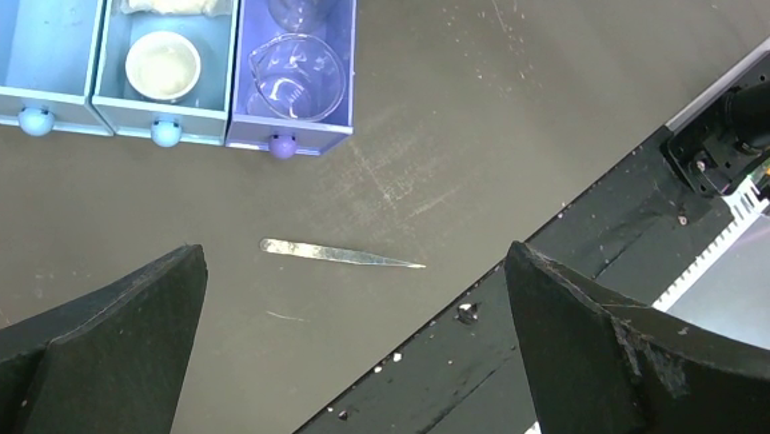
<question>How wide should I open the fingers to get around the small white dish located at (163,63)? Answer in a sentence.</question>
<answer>In reality, the small white dish located at (163,63) is 4.5 centimetres wide.</answer>
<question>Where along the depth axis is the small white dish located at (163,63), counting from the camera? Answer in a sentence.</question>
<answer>From the look of it, the small white dish located at (163,63) is 33.8 centimetres from the camera.</answer>
